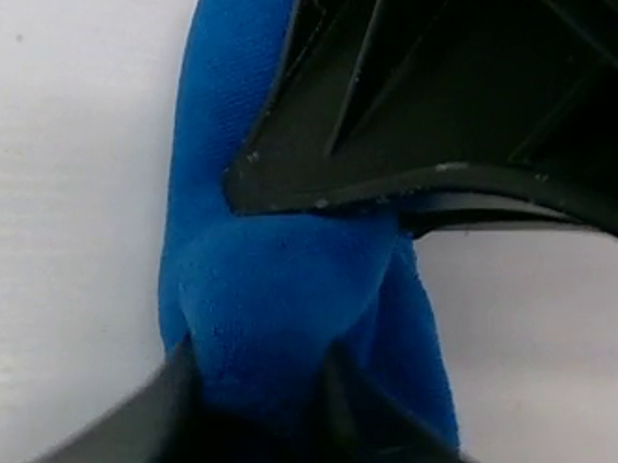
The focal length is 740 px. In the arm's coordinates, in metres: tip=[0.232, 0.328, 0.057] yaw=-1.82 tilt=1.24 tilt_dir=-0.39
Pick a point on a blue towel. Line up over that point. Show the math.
Blue towel: at (283, 298)
Going straight down, the gripper lands at: (258, 336)
Offset right in the image ≈ -0.005 m, after correcting for the viewing angle (in raw pixels, the point is right of the landing spot)
Offset up in the image ≈ 0.001 m
Image right, in the arm's axes = (cos(yaw), sin(yaw)) = (cos(-1.82), sin(-1.82)) = (-0.247, -0.969)
Image up, in the arm's axes = (-sin(yaw), cos(yaw)) = (0.969, -0.247)
Move = offset right × image right + offset up × image up = -0.005 × (-0.247, -0.969) + 0.001 × (0.969, -0.247) = (0.002, 0.005) m
New position = tip + move = (0.232, 0.328) + (0.002, 0.005) = (0.234, 0.333) m
Length of the move = √(0.002² + 0.005²) = 0.005 m
Lined up to begin with (within 0.02 m)? 0.005 < 0.02, so yes
